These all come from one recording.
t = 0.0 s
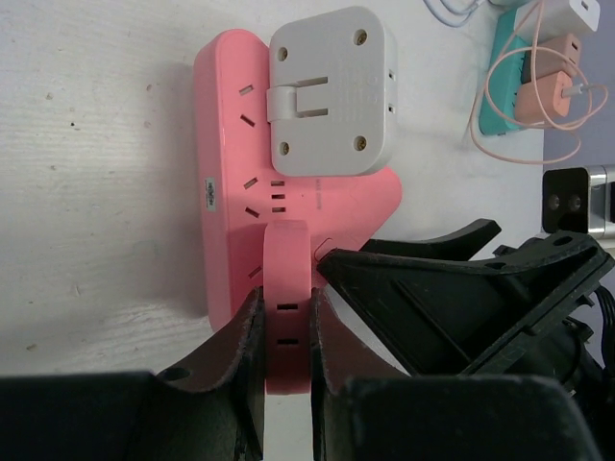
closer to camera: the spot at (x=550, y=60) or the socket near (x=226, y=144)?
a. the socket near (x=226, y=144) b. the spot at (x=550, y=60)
a. the socket near (x=226, y=144)

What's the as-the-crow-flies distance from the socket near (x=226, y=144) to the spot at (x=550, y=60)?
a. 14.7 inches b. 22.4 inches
a. 14.7 inches

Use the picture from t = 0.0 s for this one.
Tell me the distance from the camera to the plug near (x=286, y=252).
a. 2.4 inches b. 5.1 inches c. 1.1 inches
b. 5.1 inches

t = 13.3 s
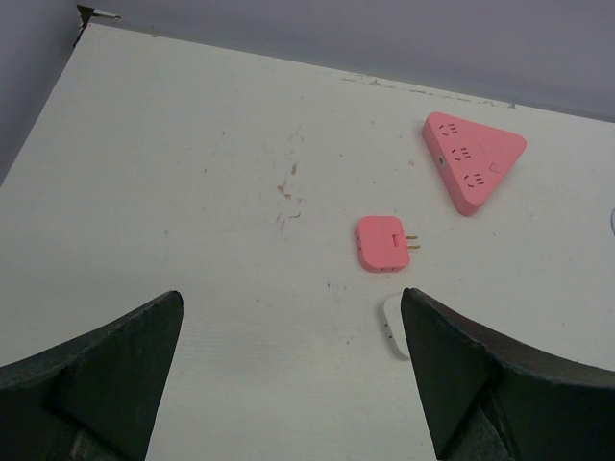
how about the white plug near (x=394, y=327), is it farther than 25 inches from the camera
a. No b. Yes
a. No

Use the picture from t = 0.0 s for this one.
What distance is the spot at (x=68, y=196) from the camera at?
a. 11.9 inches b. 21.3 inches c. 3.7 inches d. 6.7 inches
d. 6.7 inches

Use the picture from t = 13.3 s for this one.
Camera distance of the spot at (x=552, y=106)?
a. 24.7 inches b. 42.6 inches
a. 24.7 inches

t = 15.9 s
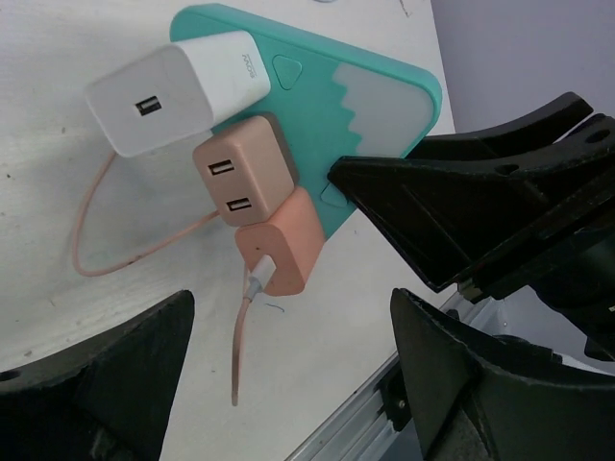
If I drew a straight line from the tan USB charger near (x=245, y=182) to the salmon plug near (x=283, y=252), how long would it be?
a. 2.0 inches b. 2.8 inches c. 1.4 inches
c. 1.4 inches

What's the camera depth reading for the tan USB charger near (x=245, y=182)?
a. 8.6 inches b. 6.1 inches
b. 6.1 inches

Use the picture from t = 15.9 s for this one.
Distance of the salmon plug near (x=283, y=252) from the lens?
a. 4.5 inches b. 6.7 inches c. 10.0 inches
b. 6.7 inches

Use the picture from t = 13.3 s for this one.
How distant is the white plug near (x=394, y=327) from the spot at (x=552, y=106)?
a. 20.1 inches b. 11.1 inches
a. 20.1 inches

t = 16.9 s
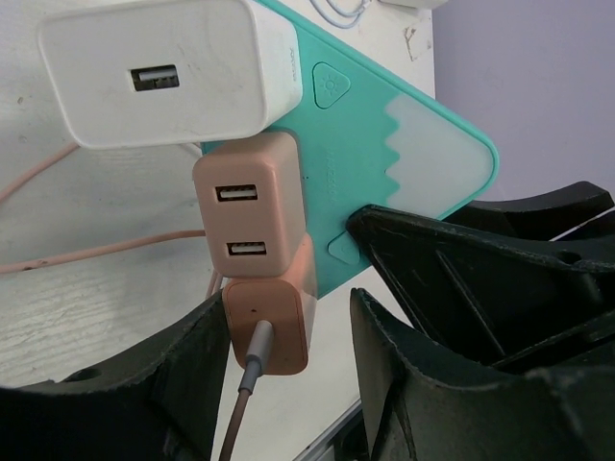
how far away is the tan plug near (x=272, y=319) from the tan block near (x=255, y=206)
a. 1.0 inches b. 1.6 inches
b. 1.6 inches

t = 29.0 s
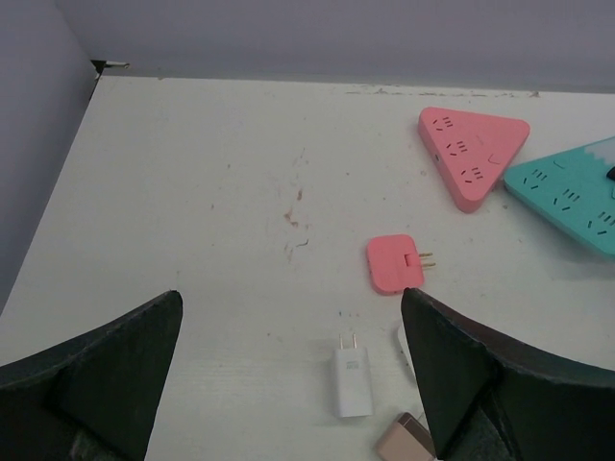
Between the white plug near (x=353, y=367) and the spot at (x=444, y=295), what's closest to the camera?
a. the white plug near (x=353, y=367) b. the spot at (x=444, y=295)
a. the white plug near (x=353, y=367)

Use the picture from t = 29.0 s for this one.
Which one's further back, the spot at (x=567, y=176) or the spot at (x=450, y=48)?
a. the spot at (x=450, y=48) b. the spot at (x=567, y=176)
a. the spot at (x=450, y=48)

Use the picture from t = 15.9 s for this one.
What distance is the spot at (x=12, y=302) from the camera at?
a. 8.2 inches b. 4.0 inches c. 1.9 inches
a. 8.2 inches

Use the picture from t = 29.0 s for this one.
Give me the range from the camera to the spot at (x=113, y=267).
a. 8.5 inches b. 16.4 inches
b. 16.4 inches

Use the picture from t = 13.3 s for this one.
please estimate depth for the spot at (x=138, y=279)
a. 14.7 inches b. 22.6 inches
a. 14.7 inches

